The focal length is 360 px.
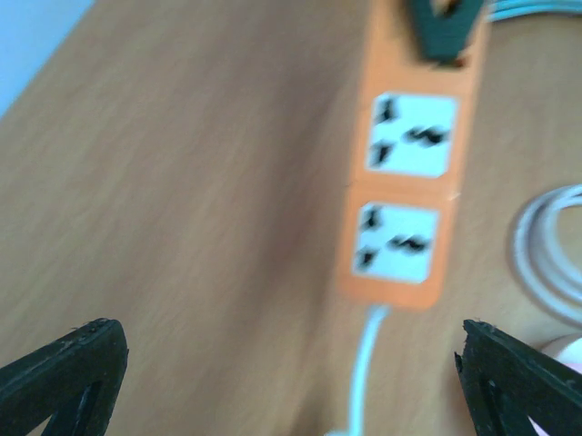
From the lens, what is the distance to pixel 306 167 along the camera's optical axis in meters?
0.32

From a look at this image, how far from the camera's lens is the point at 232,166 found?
0.34 meters

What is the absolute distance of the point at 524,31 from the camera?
0.34 metres

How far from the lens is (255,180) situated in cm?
32.8

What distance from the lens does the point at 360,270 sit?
171 mm

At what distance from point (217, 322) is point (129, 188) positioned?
165mm

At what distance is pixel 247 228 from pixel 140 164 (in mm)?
139

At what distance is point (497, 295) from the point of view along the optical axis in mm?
253

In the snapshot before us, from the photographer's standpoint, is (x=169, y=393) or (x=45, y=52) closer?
(x=169, y=393)

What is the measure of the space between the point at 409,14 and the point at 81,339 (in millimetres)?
167

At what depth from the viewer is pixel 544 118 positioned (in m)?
0.30

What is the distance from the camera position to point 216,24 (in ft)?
1.39

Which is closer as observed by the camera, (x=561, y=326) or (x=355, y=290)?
(x=355, y=290)

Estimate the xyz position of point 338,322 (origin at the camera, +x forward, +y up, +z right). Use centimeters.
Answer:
(26.5, -8.0, 3.8)

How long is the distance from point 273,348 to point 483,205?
0.651 ft

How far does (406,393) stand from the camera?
0.24 metres

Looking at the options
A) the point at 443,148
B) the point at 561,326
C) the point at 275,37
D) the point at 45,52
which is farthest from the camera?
the point at 45,52

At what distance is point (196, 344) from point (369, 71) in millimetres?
231

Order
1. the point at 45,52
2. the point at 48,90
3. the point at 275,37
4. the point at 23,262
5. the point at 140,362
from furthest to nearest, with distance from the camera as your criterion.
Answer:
the point at 45,52 > the point at 48,90 > the point at 275,37 > the point at 23,262 > the point at 140,362

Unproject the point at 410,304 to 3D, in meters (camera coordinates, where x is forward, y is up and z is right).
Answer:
(0.167, -0.042, 0.058)

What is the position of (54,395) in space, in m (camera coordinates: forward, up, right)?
(0.064, -0.033, -0.042)

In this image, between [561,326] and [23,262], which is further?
[23,262]

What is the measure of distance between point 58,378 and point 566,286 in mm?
293
